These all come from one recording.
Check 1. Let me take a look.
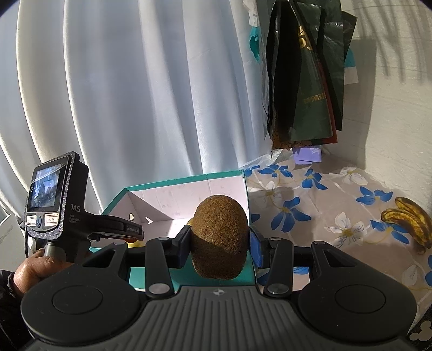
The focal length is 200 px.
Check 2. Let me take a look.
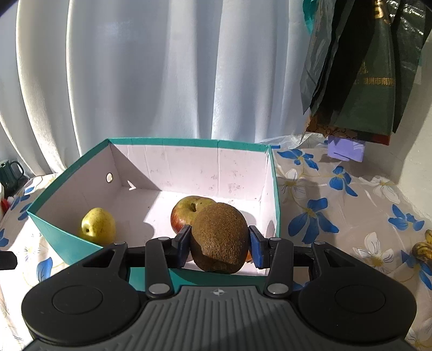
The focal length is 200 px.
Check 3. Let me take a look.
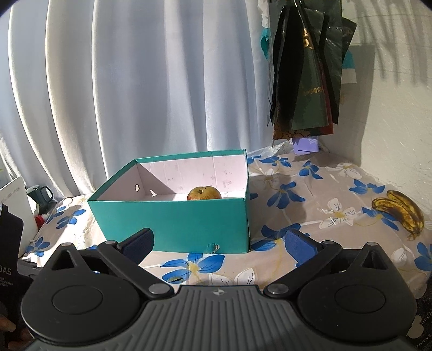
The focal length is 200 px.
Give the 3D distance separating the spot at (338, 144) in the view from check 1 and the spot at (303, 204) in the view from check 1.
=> It comes to 0.288 m.
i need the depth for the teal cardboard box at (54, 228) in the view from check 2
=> It's roughly 0.153 m from the lens.
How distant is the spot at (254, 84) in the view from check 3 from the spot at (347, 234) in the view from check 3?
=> My estimate is 0.518 m.
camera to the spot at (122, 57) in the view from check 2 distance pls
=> It's about 0.334 m away.
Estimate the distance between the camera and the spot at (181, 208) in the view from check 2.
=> Close to 0.254 m.
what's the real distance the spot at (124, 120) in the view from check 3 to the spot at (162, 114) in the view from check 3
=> Looks like 0.120 m.
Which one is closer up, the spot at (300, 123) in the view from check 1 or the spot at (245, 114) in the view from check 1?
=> The spot at (300, 123) in the view from check 1 is nearer.
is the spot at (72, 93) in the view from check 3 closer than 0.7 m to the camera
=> Yes.
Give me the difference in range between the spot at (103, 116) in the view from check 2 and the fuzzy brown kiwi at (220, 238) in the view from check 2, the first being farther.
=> The spot at (103, 116) in the view from check 2 is 0.279 m farther back.
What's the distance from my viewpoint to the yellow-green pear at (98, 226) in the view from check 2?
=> Looks like 0.226 m.
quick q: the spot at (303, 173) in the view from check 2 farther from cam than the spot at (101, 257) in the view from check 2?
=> Yes.
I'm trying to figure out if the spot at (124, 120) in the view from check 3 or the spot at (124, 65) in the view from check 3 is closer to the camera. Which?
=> Pretty sure it's the spot at (124, 65) in the view from check 3.
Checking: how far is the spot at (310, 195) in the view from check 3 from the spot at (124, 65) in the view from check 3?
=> Approximately 0.610 m.
